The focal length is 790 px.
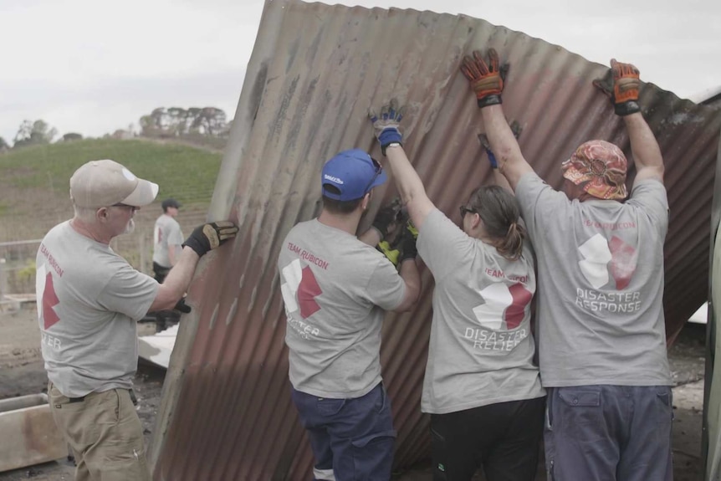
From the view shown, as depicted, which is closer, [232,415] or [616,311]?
[616,311]

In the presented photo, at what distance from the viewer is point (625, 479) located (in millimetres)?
3240

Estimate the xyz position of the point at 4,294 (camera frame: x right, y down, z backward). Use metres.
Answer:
(-5.88, 0.88, -13.08)

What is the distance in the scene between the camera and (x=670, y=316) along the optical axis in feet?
17.3

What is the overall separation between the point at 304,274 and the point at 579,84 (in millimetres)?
1532

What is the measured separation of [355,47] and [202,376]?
1880 mm

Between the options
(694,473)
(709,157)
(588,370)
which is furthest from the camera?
(694,473)

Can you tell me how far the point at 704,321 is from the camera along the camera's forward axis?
8.34 metres

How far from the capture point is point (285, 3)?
362 cm

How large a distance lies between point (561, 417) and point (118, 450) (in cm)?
193

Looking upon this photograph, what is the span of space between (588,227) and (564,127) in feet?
2.42

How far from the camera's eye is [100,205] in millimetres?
3512

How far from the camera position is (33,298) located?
43.3 feet

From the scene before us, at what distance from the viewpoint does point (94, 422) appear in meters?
3.51

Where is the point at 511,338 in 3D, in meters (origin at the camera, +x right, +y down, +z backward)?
(0.62, 0.40, -3.26)

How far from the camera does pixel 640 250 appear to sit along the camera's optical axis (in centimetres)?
320

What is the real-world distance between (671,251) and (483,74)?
164cm

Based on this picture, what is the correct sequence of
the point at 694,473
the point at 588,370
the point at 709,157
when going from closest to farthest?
the point at 588,370
the point at 709,157
the point at 694,473

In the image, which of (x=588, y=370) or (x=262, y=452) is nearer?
(x=588, y=370)

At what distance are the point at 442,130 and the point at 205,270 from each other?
4.54 ft

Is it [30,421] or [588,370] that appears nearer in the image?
[588,370]

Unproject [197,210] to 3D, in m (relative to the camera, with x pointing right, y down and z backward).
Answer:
(-5.76, -1.07, -28.00)

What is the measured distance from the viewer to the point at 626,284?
319 centimetres
